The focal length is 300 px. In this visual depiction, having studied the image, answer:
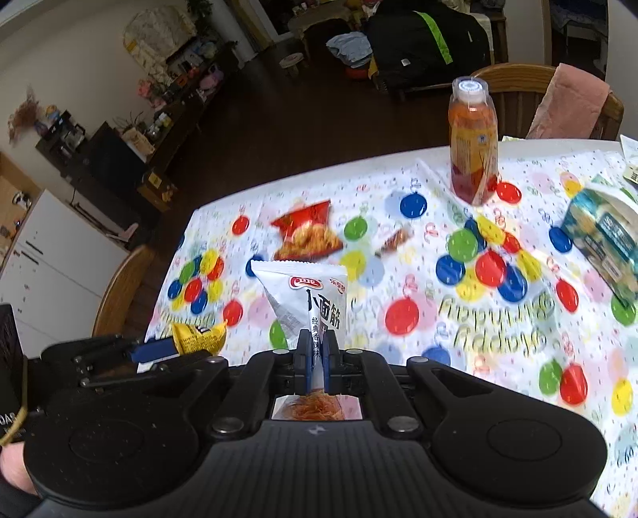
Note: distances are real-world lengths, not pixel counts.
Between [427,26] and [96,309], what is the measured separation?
2.688 meters

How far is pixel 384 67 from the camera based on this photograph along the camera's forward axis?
55.99 inches

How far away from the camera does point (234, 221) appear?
583mm

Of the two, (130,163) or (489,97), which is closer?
(489,97)

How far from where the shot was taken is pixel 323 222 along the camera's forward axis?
451 mm

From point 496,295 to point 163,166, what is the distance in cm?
270.5

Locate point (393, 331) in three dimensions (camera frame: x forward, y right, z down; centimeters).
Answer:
(35.8, 9.7, 8.2)

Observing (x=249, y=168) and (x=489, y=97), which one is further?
(x=249, y=168)

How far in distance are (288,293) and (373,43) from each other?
5.820 ft

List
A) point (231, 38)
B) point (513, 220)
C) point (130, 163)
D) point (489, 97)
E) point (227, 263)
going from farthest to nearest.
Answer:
point (231, 38), point (130, 163), point (227, 263), point (513, 220), point (489, 97)

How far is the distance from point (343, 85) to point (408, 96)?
64.6cm

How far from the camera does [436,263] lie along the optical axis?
0.377 meters

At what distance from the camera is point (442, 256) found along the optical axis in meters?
0.378

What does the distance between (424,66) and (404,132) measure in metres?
0.434

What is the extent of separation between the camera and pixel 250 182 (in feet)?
6.207

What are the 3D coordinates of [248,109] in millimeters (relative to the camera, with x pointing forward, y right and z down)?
(2581, -661, -1527)

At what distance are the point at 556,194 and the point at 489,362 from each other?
284 mm

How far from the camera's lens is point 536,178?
1.203ft

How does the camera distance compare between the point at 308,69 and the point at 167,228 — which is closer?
the point at 167,228

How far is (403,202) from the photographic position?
17.55 inches

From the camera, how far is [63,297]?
1.381 meters

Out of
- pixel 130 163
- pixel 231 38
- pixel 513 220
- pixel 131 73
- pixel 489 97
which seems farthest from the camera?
pixel 231 38

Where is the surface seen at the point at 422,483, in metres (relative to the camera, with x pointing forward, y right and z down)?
(0.038, 0.018, 0.037)
